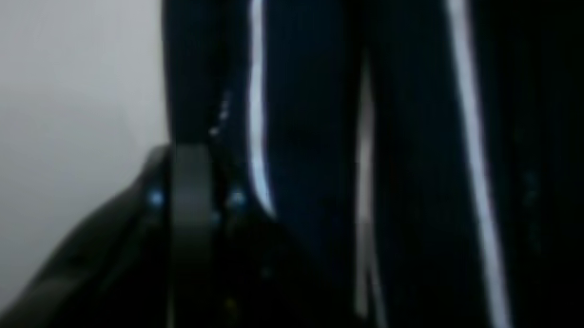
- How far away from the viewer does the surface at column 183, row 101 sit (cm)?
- The camera is 13.7 centimeters from the surface at column 183, row 101.
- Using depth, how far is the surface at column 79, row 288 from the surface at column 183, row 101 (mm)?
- My estimate is 77 millimeters.
